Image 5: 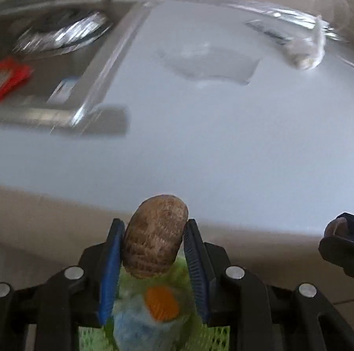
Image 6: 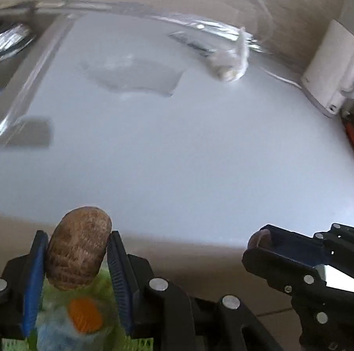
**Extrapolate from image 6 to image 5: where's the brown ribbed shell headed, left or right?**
Right.

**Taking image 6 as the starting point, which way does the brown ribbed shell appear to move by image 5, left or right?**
Right.

